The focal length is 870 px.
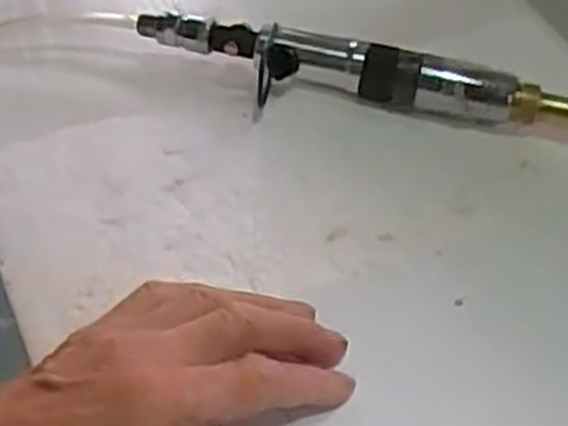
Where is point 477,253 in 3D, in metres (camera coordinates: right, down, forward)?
(0.102, 0.021, 0.457)

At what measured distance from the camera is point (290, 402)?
1.151 feet

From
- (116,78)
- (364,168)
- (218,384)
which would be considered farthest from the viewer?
(116,78)

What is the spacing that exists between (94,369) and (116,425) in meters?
0.029

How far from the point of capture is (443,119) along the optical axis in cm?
53.6

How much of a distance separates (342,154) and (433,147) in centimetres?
5.5

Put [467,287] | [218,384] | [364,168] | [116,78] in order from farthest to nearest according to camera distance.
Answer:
[116,78] > [364,168] > [467,287] > [218,384]

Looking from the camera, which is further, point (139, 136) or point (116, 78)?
point (116, 78)

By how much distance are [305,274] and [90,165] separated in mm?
137

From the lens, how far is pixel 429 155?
0.517 meters

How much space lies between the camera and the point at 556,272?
1.438ft

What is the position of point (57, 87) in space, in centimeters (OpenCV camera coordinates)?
(-14.9, -8.2, 57.8)

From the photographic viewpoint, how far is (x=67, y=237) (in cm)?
45.0

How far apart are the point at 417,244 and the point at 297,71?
0.148 metres

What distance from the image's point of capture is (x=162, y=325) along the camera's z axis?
35.6 cm

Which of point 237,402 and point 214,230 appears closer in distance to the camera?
point 237,402

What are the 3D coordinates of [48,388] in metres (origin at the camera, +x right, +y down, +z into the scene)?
(-0.090, 0.067, 0.332)

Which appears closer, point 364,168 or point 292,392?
point 292,392

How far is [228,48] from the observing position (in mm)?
562

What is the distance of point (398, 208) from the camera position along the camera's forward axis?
1.577 feet

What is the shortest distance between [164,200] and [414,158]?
150 millimetres

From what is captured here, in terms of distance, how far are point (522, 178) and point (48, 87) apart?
12.20 inches

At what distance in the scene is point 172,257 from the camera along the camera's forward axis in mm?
448
